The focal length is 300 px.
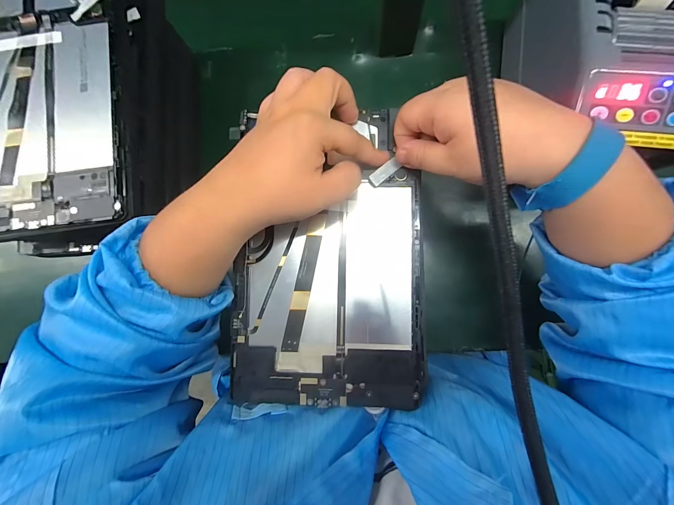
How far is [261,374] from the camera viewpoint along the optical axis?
23.1 centimetres

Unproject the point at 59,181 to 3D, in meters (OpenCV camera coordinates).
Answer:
(-0.226, -0.058, 0.241)

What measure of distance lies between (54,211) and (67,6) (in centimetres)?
18.1

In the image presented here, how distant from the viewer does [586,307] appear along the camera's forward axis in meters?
0.202

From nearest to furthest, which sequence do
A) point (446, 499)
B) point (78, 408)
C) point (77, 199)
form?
1. point (446, 499)
2. point (78, 408)
3. point (77, 199)

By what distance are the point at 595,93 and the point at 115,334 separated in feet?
1.178

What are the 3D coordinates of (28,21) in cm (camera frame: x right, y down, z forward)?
(-26.8, -20.2, 25.7)

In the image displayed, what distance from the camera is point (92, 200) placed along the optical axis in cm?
23.7

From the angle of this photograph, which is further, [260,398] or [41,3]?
[41,3]

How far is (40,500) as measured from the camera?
15.1 centimetres

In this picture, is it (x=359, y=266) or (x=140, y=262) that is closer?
(x=140, y=262)

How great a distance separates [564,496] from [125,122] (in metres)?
0.400

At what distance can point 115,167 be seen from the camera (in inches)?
9.43

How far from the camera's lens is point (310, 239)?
0.786 ft

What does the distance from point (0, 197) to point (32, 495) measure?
23.0 cm

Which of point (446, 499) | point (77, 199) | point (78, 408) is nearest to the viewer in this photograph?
point (446, 499)

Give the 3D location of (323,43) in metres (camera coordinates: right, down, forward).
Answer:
(-0.017, -0.261, 0.370)

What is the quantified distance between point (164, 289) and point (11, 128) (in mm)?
214

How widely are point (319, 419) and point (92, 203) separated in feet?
0.807

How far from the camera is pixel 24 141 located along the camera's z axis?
0.246m

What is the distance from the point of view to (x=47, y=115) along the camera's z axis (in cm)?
25.0

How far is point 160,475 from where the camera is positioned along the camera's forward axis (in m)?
0.170

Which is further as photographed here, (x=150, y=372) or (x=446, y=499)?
(x=150, y=372)
